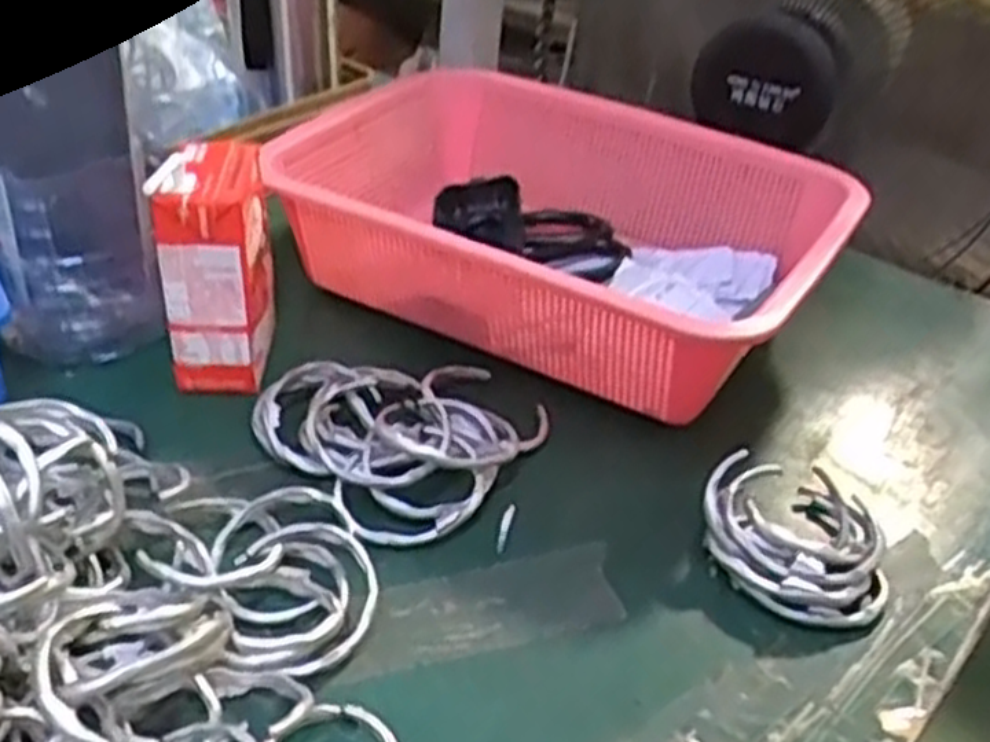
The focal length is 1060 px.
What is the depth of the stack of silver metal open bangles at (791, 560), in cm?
45.8
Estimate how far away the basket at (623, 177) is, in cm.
60.1
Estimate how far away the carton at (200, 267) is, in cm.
52.3
